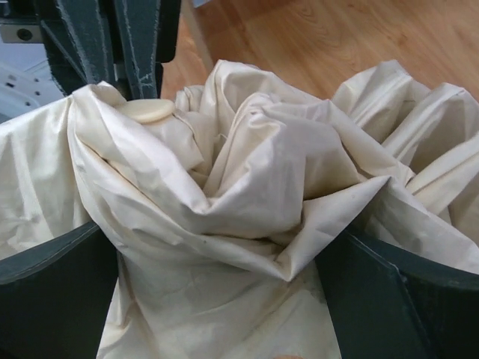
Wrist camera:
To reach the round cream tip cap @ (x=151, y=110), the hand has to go left.
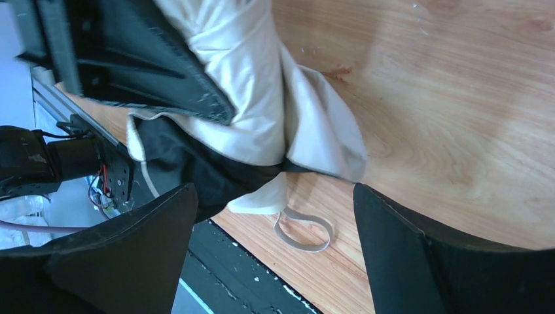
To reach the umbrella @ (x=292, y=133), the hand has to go right.
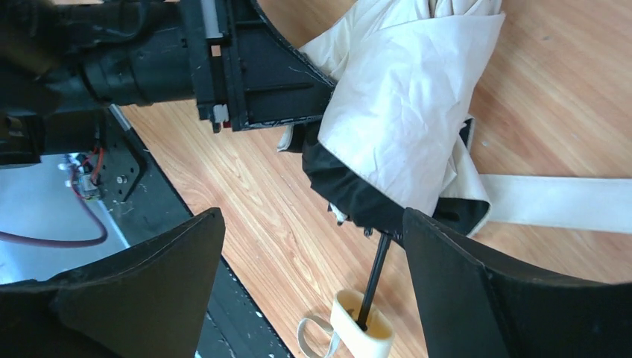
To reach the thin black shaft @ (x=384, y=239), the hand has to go right.
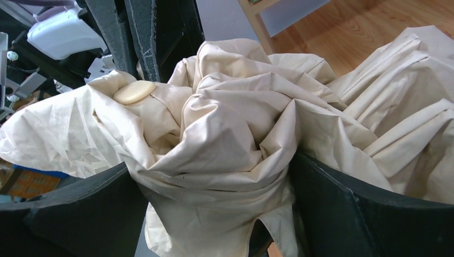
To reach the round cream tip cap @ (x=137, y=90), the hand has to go left.
